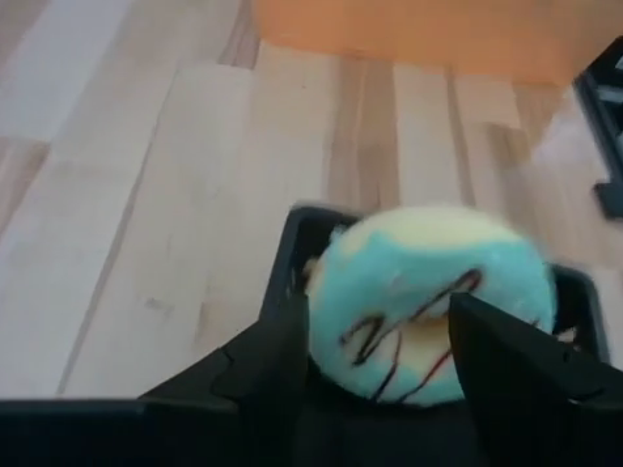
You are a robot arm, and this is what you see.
> Is the dark squiggle at (428, 304) sitting left or right of the fingertips?
right
> Along the direction of approach, how far does the dark squiggle at (428, 304) lie ahead of the tips (millimetres)?
6
